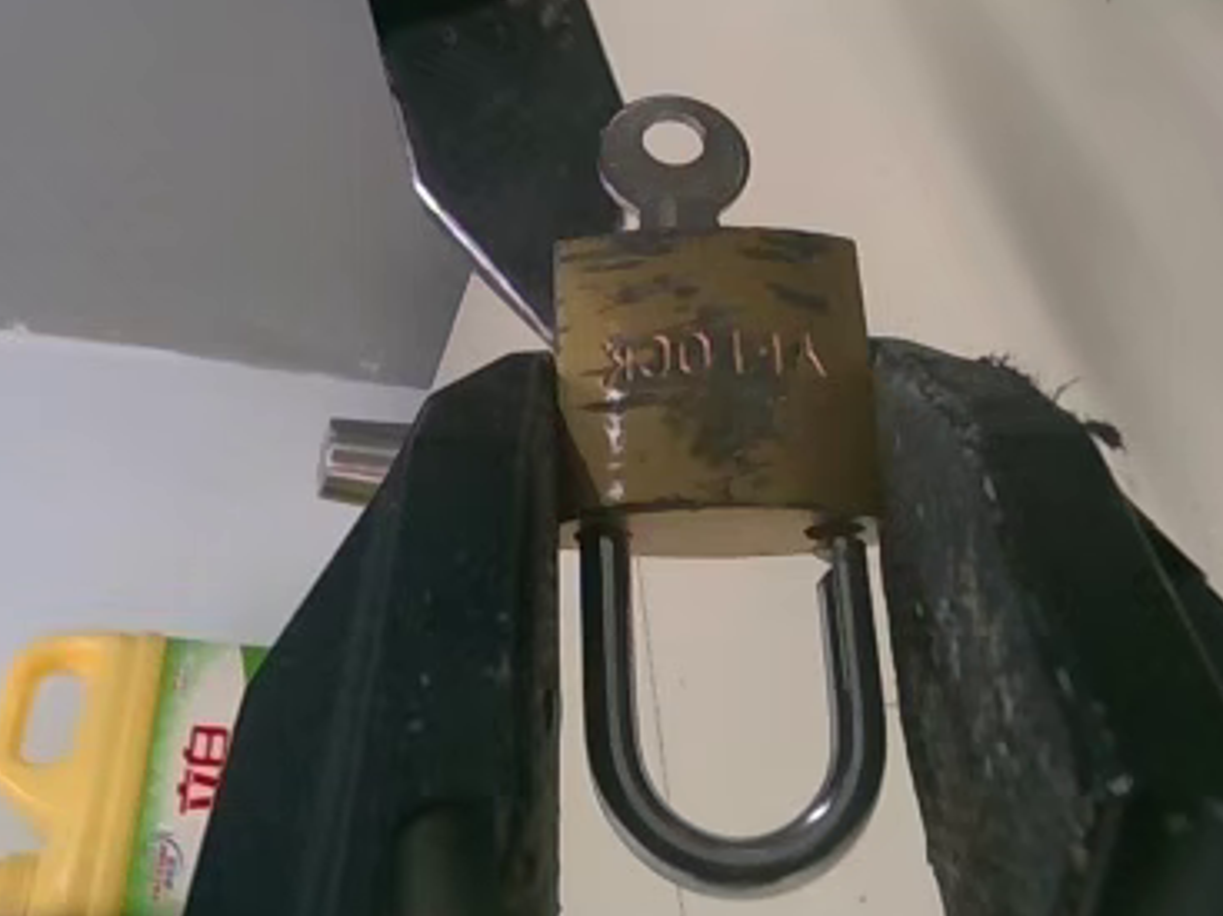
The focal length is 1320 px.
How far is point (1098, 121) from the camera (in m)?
0.232
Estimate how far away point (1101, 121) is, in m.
0.231
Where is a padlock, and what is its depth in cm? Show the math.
Pixel: (714, 361)
Endpoints: (698, 105), (745, 890)
Span in the image = √((745 − 698)² + (890 − 105)²) = 786 px
Physical span ≈ 6.1 cm
Depth = focal length × physical span ÷ span in the image = 1320 × 6.1 ÷ 786 = 10.2 cm
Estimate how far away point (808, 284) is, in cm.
9.9
